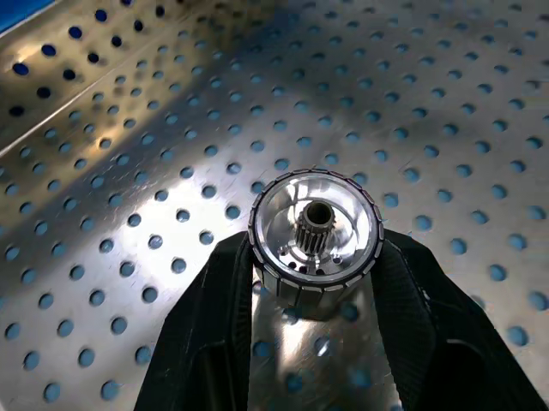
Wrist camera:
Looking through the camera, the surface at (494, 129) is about 15 centimeters away.
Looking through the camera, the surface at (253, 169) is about 15 centimeters away.
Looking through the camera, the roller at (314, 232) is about 9 centimeters away.
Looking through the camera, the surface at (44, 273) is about 13 centimeters away.
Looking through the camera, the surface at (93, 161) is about 16 centimeters away.
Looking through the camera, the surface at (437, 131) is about 15 centimeters away.
